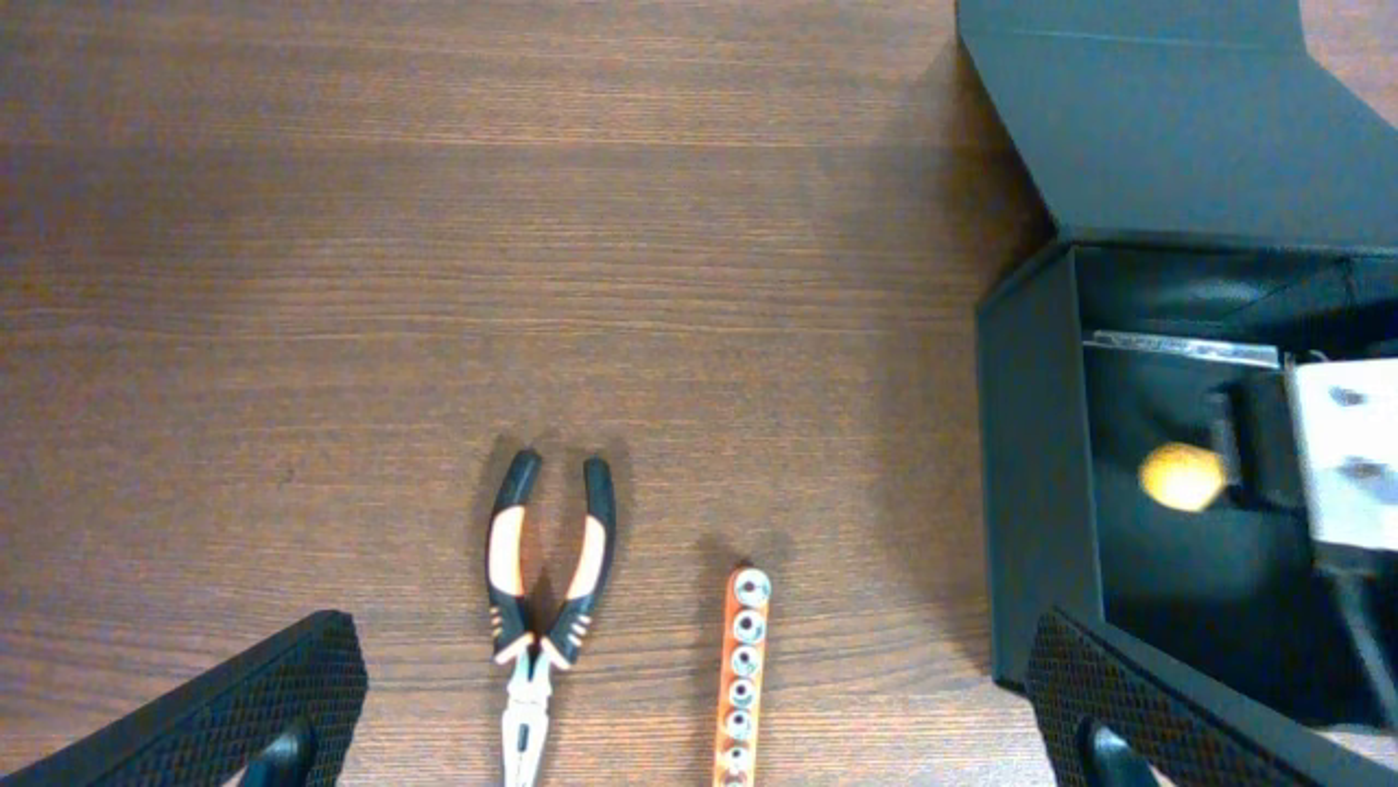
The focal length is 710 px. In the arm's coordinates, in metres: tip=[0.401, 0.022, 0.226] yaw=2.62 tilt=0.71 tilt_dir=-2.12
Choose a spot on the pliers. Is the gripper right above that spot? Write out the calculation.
Pliers: at (547, 652)
Where the gripper would land: (683, 596)
Error right in the picture ≈ -0.058 m
Error up in the picture ≈ -0.024 m
Picture right, in the arm's axes = (cos(yaw), sin(yaw)) = (cos(2.62), sin(2.62)) = (-0.867, 0.498)
Picture up, in the arm's axes = (-sin(yaw), cos(yaw)) = (-0.498, -0.867)
Move = error right * picture right + error up * picture up = -0.058 * (-0.867, 0.498) + (-0.024) * (-0.498, -0.867) = (0.062, -0.008) m
Target = tip + move = (0.401, 0.022) + (0.062, -0.008) = (0.463, 0.014) m
Distance to move = sqrt(0.062^2 + (-0.008)^2) = 0.063 m
Lined up (within 0.02 m)? 0.063 >= 0.02, so no
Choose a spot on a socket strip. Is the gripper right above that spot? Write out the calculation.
Socket strip: at (750, 586)
Where the gripper would land: (683, 596)
Error right in the picture ≈ 0.028 m
Error up in the picture ≈ 0.005 m
Picture right, in the arm's axes = (cos(yaw), sin(yaw)) = (cos(2.62), sin(2.62)) = (-0.867, 0.498)
Picture up, in the arm's axes = (-sin(yaw), cos(yaw)) = (-0.498, -0.867)
Move = error right * picture right + error up * picture up = 0.028 * (-0.867, 0.498) + 0.005 * (-0.498, -0.867) = (-0.027, 0.010) m
Target = tip + move = (0.401, 0.022) + (-0.027, 0.010) = (0.374, 0.032) m
Distance to move = sqrt((-0.027)^2 + 0.010^2) = 0.029 m
Lined up (within 0.02 m)? 0.029 >= 0.02, so no
